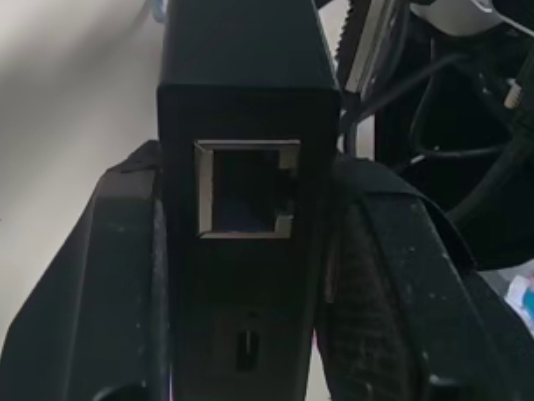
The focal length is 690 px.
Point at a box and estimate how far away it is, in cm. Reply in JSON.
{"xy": [247, 161], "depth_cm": 8.0}
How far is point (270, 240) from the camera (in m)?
0.082
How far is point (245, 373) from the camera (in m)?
0.093
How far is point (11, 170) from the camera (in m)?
0.229
